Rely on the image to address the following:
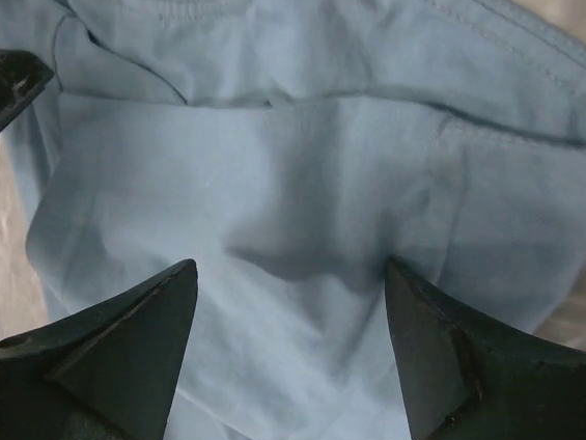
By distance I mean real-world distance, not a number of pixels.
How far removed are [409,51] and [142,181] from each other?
0.437 feet

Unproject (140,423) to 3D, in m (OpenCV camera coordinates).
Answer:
(-0.037, 0.050, 0.100)

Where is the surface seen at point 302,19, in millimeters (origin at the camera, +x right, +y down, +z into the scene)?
(3, -65, 131)

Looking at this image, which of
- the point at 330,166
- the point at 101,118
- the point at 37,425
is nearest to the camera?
the point at 37,425

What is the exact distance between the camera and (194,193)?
0.578 feet

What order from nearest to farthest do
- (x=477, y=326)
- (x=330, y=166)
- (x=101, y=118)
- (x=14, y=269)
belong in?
(x=477, y=326) < (x=330, y=166) < (x=101, y=118) < (x=14, y=269)

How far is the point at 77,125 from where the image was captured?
213mm

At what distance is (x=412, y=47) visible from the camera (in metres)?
0.117

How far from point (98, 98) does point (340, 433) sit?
19.8 cm

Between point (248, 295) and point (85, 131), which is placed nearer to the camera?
point (248, 295)

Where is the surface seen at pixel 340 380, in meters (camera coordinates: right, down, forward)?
(0.020, 0.067, 0.169)

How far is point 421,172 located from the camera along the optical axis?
124 millimetres

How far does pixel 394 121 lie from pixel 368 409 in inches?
4.70

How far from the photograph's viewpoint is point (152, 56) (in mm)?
175

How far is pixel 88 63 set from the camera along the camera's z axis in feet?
0.654

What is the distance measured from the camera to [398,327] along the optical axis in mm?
125

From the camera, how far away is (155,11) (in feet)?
0.555

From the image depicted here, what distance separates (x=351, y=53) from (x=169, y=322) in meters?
0.098

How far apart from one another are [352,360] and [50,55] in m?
0.212

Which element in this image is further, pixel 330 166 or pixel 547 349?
pixel 330 166

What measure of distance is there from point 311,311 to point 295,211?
4.0cm

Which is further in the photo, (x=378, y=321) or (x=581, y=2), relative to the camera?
(x=378, y=321)

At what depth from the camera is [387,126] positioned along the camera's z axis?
4.94 inches
